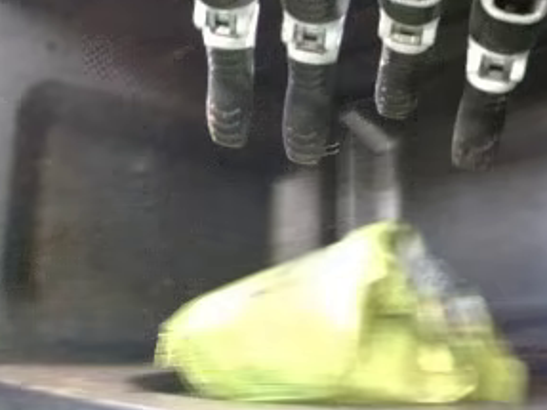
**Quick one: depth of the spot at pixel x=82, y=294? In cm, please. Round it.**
36 centimetres

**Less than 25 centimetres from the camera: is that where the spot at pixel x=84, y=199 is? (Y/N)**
N

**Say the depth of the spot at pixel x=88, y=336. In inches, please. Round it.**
14 inches

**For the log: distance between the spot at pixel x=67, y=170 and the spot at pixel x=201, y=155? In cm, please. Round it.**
8 centimetres

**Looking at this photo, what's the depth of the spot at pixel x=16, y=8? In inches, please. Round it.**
13 inches

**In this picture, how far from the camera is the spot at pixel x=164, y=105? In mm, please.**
392 millimetres

